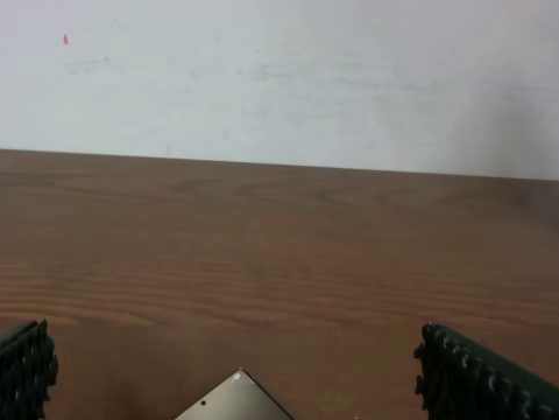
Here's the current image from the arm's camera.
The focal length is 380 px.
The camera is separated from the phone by 255 millimeters.
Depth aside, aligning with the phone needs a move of 3 millimeters left and 156 millimeters down.
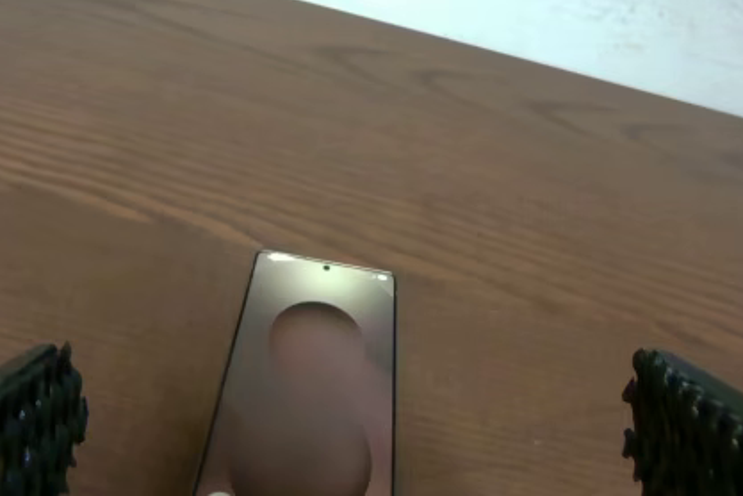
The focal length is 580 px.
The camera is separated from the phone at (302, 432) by 248 millimeters.
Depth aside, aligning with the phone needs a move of 28 millimeters left and 136 millimeters down.
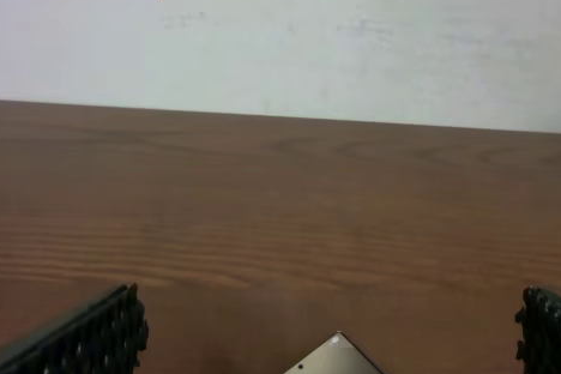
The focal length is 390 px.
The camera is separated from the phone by 255 millimeters.
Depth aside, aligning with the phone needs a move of 3 millimeters left and 156 millimeters down.
